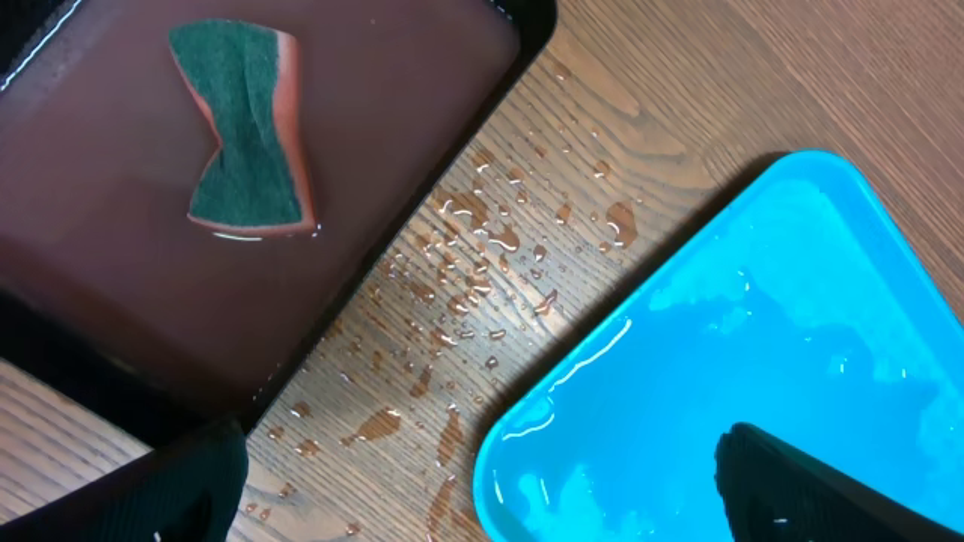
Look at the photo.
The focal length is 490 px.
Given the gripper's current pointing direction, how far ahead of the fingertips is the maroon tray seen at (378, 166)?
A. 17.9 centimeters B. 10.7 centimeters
A

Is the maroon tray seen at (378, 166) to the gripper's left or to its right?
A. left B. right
A

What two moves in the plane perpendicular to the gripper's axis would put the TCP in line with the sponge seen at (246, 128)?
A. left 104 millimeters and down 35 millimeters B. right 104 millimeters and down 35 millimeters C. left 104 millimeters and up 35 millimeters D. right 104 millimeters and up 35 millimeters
C

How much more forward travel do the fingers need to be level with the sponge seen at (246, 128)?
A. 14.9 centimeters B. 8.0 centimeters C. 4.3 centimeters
A

